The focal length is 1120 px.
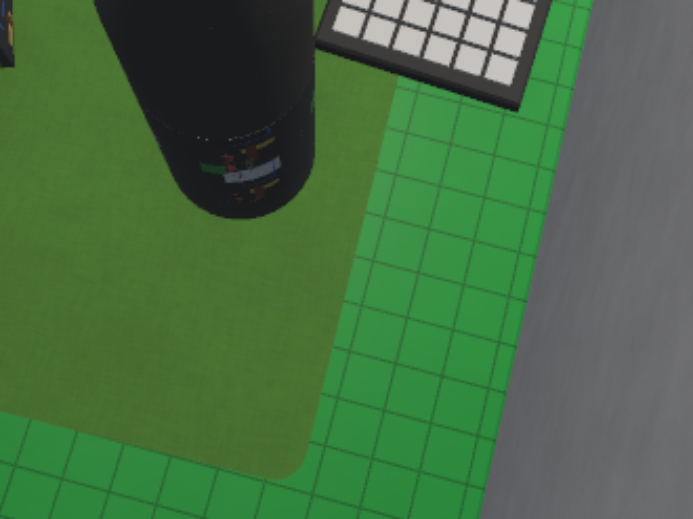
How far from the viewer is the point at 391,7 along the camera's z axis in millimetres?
664

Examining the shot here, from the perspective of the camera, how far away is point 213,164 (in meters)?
0.543

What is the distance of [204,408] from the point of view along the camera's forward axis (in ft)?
2.073

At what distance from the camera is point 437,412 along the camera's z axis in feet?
2.083

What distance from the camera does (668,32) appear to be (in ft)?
2.683

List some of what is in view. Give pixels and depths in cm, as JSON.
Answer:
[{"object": "bottle", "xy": [213, 26], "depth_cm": 40.7}]
